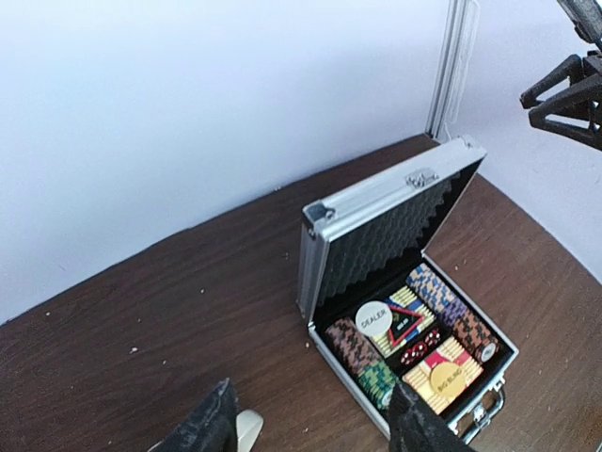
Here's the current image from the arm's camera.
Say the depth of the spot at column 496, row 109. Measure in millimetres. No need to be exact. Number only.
578
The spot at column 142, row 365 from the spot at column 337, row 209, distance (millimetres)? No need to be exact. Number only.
358
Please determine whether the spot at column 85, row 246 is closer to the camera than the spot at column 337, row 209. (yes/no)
No.
